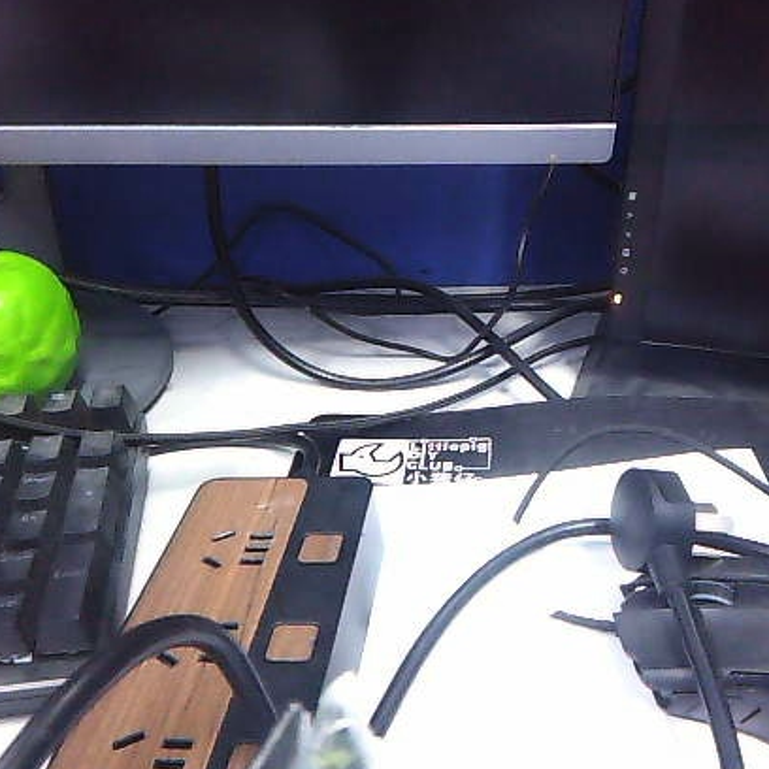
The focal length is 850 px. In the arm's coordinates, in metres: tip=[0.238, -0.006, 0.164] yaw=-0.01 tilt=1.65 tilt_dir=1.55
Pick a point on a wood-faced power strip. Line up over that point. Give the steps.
Wood-faced power strip: pixel (185, 698)
Spot straight below the gripper: below the image
Error right in the image ≈ -0.054 m
Error up in the image ≈ 0.106 m
Image right, in the arm's axes = (cos(yaw), sin(yaw)) = (cos(-0.01), sin(-0.01)) = (1.000, -0.010)
Image up, in the arm's axes = (-sin(yaw), cos(yaw)) = (0.010, 1.000)
Move = error right × image right + error up × image up = -0.054 × (1.000, -0.010) + 0.106 × (0.010, 1.000) = (-0.053, 0.107) m
Target = tip + move = (0.238, -0.006) + (-0.053, 0.107) = (0.185, 0.101) m
Length of the move = √((-0.053)² + 0.107²) = 0.119 m
Lined up before moving (within 0.02 m)? 0.119 ≥ 0.02, so no
